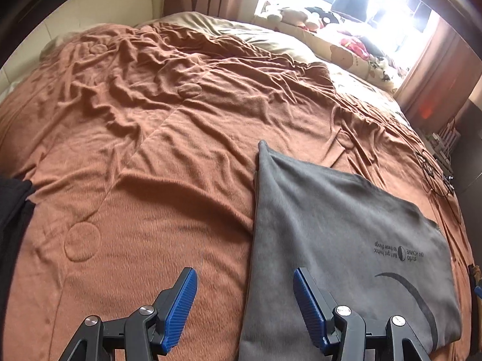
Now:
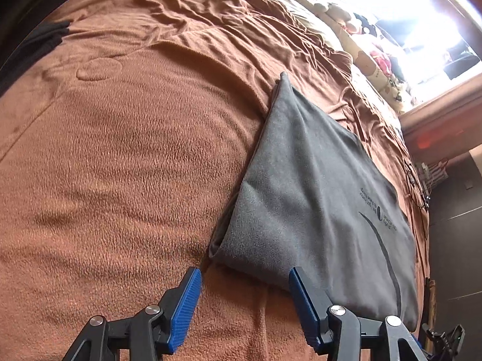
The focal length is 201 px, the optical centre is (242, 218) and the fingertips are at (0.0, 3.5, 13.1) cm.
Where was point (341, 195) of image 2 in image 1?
[350, 280]
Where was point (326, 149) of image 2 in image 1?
[327, 227]
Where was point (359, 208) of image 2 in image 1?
[374, 272]
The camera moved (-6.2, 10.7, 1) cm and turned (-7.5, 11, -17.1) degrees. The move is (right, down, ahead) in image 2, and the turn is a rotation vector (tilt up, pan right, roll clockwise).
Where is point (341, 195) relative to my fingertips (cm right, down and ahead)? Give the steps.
Same point in image 1: (350, 280)
Lens distortion: too large to triangulate
Depth ≈ 24.2 cm
Right of the camera ≈ 13.0 cm
Down from the camera ≈ -3.0 cm
Offset = (right, down, depth) − fingertips = (13.0, -3.0, 24.2) − (0.0, 3.5, 13.1) = (13.0, -6.5, 11.1) cm
Between the fingers? no
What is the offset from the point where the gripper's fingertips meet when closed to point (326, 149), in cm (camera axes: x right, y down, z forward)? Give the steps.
Same point in image 1: (327, 227)
Lens distortion: too large to triangulate
Depth ≈ 26.4 cm
Right of the camera ≈ 12.2 cm
Down from the camera ≈ -10.0 cm
Offset = (right, down, depth) − fingertips = (12.2, -10.0, 26.4) − (0.0, 3.5, 13.1) = (12.2, -13.5, 13.3) cm
Between the fingers? no
